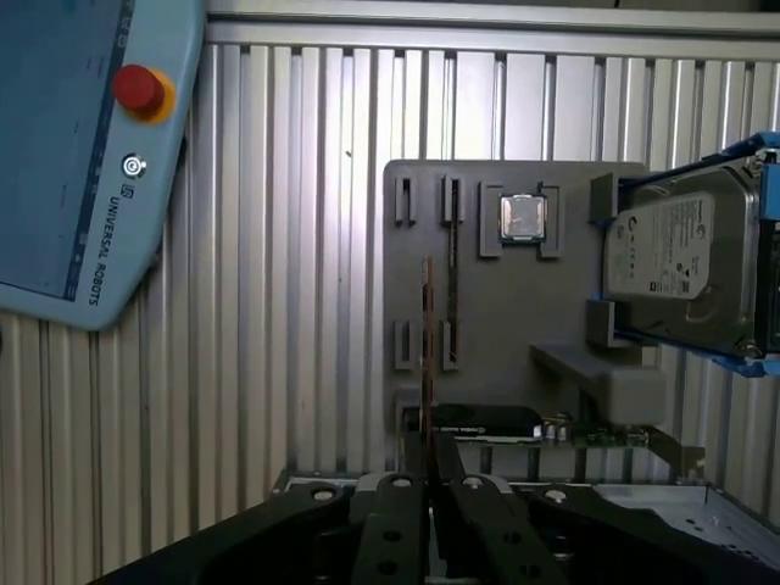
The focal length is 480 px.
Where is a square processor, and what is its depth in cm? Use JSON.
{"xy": [524, 210], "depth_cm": 36.0}
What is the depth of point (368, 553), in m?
0.09
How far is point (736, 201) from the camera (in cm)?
23.7
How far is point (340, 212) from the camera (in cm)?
37.6
